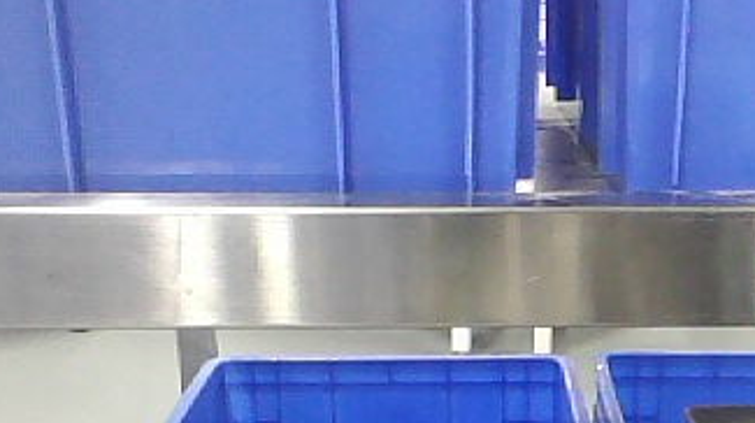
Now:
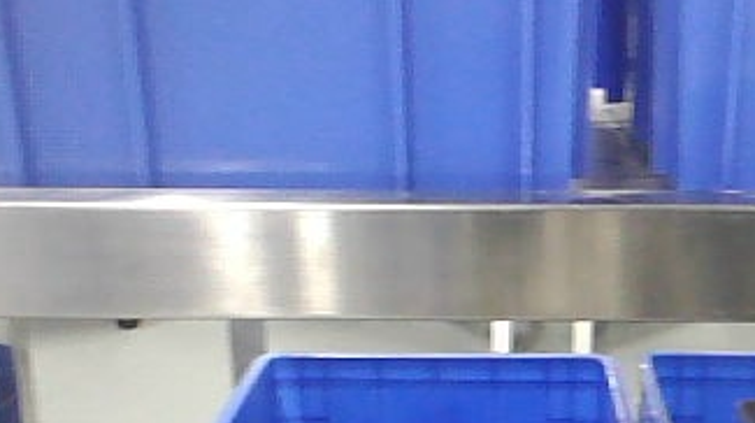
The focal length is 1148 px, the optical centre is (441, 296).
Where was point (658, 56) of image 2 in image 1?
[605, 54]
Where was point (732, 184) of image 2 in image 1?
[680, 185]
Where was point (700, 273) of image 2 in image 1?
[648, 276]
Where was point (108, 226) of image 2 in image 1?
[31, 232]
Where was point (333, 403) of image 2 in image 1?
[284, 407]
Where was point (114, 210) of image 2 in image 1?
[38, 215]
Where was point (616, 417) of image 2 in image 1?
[572, 418]
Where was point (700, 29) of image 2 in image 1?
[647, 26]
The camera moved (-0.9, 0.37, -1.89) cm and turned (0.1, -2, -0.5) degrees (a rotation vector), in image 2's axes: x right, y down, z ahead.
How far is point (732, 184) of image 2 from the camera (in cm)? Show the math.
In image 1: (680, 185)
Lens distortion: small
Corrected for the turn = (680, 185) rotated by (-0.1, 2, 0.5) degrees = (723, 188)
Disparity in x = 723 - 732 = -9 px, too small to triangulate
Depth by eye: about 61.8 cm
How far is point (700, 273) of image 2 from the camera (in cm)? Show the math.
In image 1: (648, 276)
Lens distortion: small
Corrected for the turn = (648, 276) rotated by (-0.1, 2, 0.5) degrees = (690, 280)
Disparity in x = 690 - 700 = -10 px
Pixels from centre = 690 - 441 = 249 px
Depth = (focal length * move right - pixels from centre * move ahead) / disparity = (1148 * (-0.9) - 249 * (-1.89)) / (-10) = (-1033.2 - (-470.61)) / (-10) = -562.59 / (-10) = 56.3 cm
